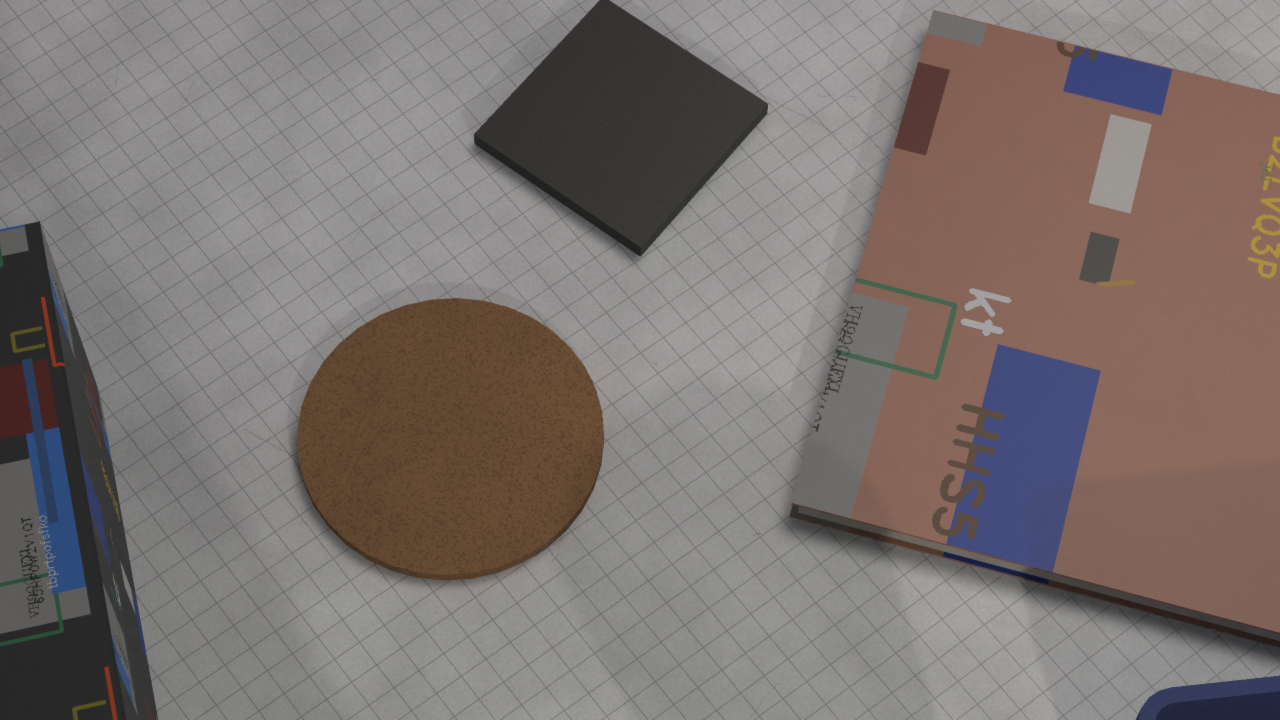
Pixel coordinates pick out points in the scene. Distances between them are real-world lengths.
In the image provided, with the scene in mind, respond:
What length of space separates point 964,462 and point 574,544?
0.110m

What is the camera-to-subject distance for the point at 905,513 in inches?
30.54

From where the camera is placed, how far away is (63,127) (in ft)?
2.754

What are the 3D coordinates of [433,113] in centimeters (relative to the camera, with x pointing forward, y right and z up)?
(84.3, -6.2, 7.3)

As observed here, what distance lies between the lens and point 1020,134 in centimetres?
83.2

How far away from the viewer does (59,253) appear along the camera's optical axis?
0.820m

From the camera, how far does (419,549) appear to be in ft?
2.542

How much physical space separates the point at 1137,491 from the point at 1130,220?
86mm

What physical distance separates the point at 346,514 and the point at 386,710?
0.187 ft

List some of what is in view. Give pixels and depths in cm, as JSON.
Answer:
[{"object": "tile", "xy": [621, 125], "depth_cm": 83.6}]

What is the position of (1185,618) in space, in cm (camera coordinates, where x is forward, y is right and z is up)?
(77.2, 14.9, -7.1)

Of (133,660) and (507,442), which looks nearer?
(133,660)

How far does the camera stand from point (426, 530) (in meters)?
0.777

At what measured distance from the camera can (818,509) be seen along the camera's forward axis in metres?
0.776

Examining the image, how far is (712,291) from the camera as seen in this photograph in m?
0.817

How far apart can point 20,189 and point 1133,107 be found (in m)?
0.328

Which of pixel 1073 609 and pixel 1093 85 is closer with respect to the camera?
pixel 1073 609

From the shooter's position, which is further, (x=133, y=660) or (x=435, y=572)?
(x=435, y=572)
